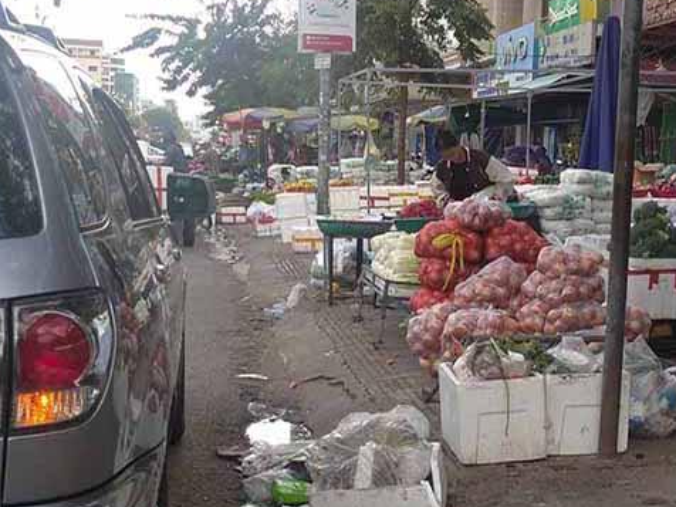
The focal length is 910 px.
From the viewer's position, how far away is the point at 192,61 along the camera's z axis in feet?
126

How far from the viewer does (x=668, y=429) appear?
5.06 m

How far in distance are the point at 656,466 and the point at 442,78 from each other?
1577 cm

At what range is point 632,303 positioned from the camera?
264 inches

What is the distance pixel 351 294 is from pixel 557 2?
424 inches

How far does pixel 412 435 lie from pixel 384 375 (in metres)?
2.46

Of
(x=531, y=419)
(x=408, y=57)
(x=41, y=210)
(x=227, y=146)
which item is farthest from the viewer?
(x=227, y=146)

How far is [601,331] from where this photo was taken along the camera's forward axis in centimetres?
596

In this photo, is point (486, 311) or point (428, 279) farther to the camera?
point (428, 279)

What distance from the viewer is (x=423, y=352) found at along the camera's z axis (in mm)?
6234

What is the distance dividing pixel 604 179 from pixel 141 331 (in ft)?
23.5

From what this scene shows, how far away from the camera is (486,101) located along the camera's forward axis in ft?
63.7

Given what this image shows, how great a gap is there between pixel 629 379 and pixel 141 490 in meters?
3.33

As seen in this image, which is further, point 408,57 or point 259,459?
point 408,57

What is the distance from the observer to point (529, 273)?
6.98 metres

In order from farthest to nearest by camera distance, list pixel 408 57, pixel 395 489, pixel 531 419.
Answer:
pixel 408 57
pixel 531 419
pixel 395 489

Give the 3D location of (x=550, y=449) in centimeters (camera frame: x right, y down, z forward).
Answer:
(113, 105, 482)

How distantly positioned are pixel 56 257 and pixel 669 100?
51.5 feet

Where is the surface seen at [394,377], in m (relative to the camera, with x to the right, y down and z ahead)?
(0.42, 0.91, 6.75)

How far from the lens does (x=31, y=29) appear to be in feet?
11.1

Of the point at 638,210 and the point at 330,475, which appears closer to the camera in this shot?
the point at 330,475

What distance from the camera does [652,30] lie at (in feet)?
52.8

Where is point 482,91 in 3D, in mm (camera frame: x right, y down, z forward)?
(2944, -3308, 18431)
